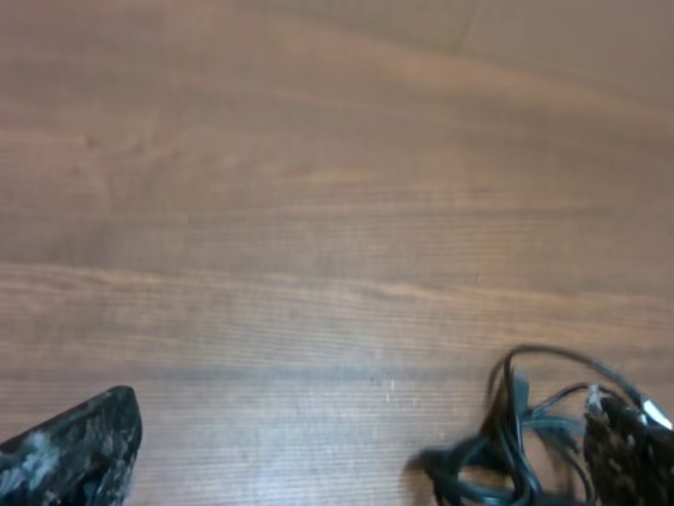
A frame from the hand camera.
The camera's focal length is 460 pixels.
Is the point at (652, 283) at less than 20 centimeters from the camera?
no
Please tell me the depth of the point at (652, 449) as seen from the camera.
7.1 centimeters
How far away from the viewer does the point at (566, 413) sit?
34.7 centimeters
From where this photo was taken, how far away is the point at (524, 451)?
30.0 centimeters
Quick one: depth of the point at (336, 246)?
38.4 centimeters
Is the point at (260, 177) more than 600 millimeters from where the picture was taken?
no
